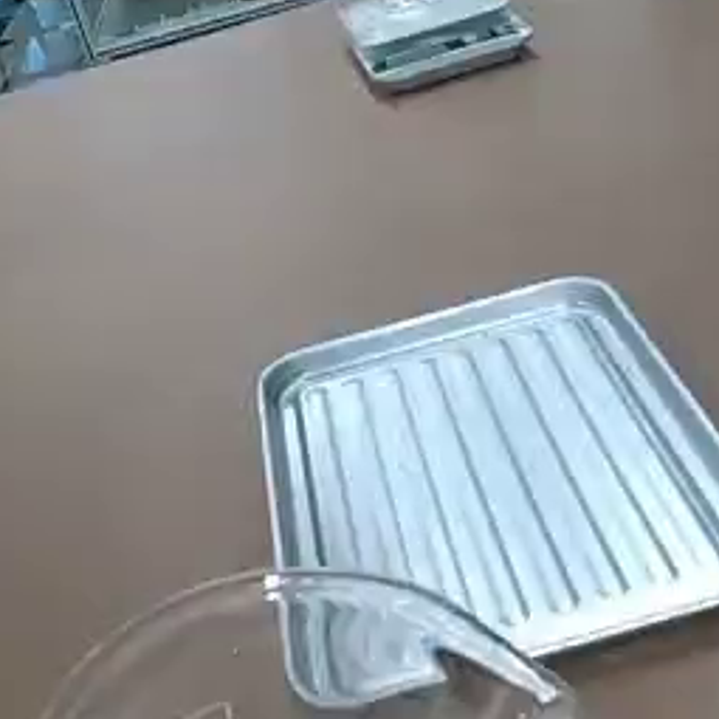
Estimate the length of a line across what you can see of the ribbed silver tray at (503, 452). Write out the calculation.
Actual size: about 19.6 cm
Edges: (276, 543), (708, 424)
Size in the image = sqrt((708 - 276)^2 + (543 - 424)^2) = 448 px
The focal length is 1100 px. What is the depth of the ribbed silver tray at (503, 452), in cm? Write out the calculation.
Depth = focal length * actual size / size in the image = 1100 * 19.6 / 448 = 48.1 cm
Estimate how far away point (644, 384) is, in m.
0.518
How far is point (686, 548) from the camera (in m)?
0.427
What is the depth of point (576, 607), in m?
0.417
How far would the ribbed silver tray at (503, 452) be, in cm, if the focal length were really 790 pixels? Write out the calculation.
Depth = focal length * actual size / size in the image = 790 * 19.6 / 448 = 34.6 cm
